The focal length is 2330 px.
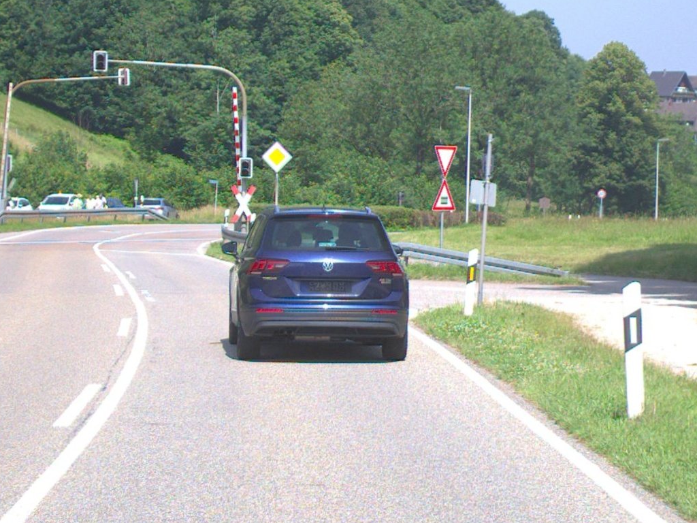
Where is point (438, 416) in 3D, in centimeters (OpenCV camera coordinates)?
(72, 123, 1860)

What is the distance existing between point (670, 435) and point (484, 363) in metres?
8.82

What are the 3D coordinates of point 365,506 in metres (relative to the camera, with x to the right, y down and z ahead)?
(0.10, 1.33, 12.69)

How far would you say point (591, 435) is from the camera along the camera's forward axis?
16.8 meters

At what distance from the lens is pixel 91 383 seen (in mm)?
21743

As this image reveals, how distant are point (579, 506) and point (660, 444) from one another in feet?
9.15

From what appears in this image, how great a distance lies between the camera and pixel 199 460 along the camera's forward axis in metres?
15.2

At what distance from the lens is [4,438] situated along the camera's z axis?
54.5 feet

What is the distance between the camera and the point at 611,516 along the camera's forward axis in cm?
1243

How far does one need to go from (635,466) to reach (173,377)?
8.65 metres

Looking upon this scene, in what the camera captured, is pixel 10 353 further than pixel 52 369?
Yes

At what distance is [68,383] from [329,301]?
3.08 meters

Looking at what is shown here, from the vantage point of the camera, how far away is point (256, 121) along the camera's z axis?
75516 mm

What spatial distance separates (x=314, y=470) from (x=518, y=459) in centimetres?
156

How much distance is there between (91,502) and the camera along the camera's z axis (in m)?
12.9

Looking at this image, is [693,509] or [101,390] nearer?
[693,509]

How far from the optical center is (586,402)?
18.4 meters

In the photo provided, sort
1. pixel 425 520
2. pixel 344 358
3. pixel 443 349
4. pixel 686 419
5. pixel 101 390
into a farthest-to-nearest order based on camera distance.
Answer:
pixel 443 349
pixel 344 358
pixel 101 390
pixel 686 419
pixel 425 520

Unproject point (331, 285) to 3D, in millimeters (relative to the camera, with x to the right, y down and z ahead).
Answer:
(-173, 246, 23624)

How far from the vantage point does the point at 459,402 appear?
64.7ft

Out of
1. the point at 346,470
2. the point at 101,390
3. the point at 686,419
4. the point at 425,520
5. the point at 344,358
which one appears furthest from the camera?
the point at 344,358

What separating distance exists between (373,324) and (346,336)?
0.33 metres

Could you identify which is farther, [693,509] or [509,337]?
[509,337]
